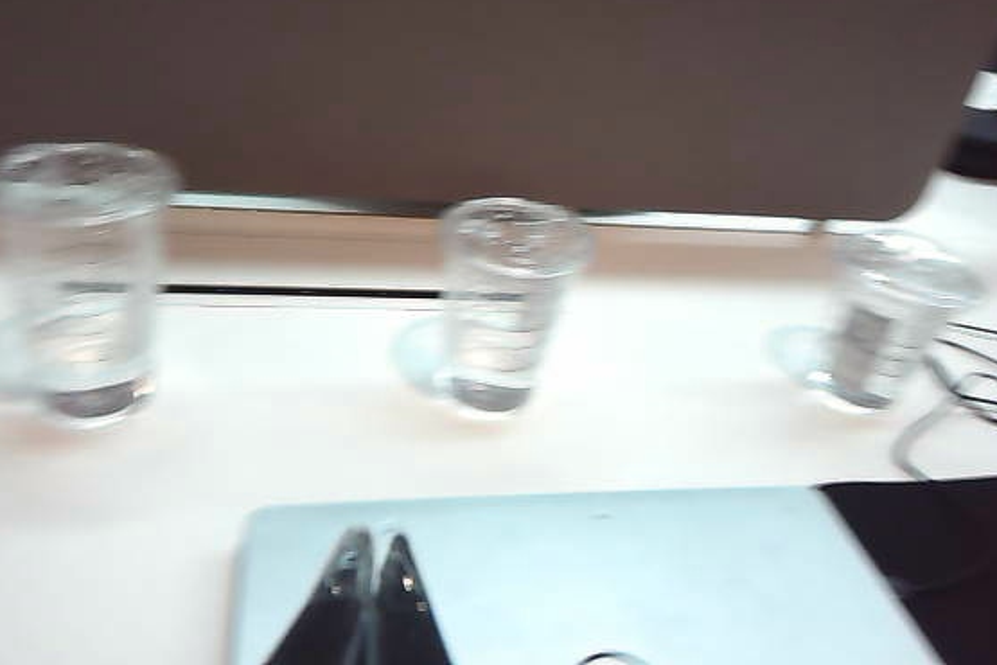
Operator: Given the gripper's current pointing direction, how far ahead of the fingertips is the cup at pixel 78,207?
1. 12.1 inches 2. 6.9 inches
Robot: 1
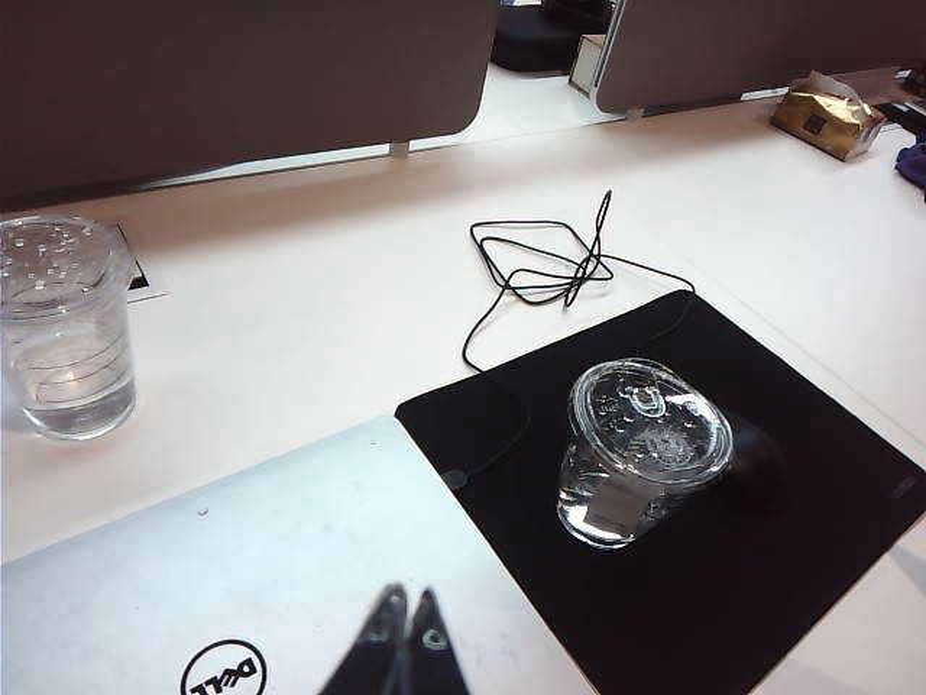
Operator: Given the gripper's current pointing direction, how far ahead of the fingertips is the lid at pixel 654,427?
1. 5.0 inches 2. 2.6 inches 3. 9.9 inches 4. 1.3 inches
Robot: 3
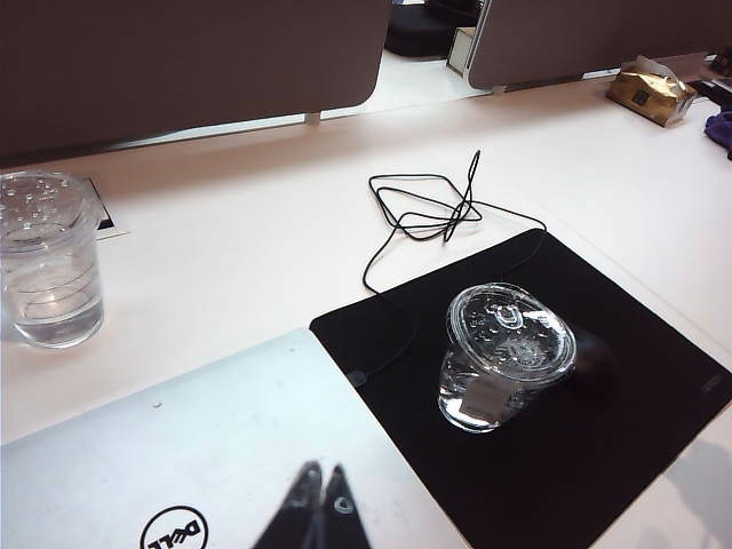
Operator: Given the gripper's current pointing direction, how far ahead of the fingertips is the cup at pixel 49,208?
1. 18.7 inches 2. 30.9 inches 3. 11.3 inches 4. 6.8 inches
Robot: 3
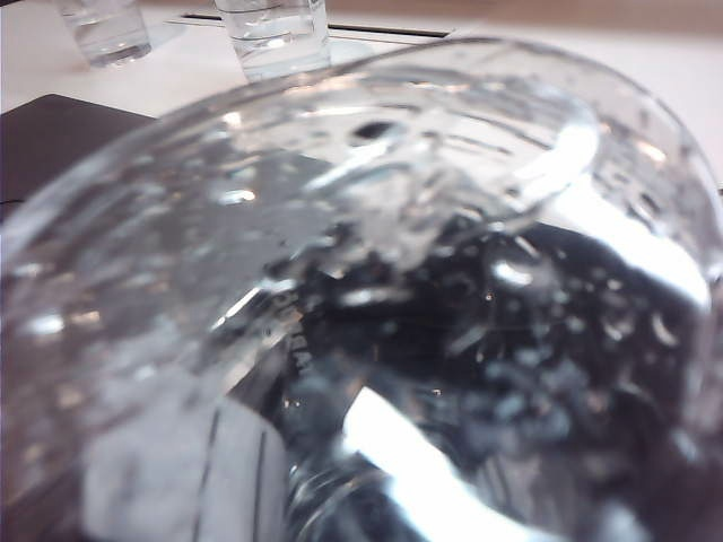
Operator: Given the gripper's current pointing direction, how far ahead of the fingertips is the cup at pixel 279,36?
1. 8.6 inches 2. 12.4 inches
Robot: 2
